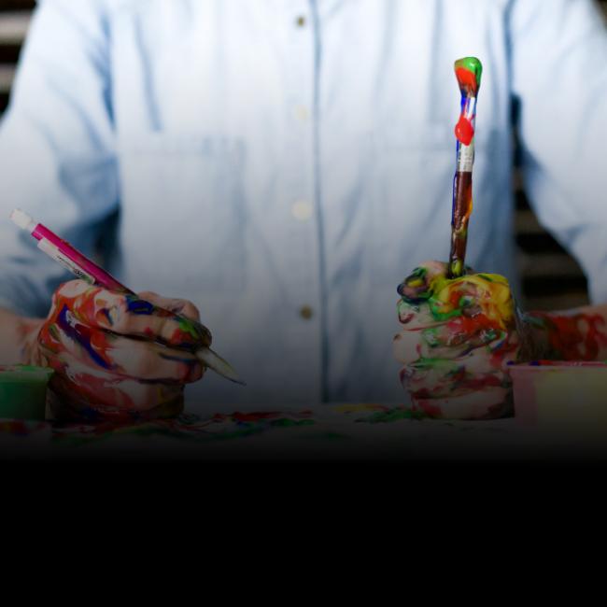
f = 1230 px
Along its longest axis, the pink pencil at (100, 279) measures 17 centimeters.
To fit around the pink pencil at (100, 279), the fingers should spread 1 centimeter.
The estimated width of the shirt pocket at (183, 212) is 10 centimeters.
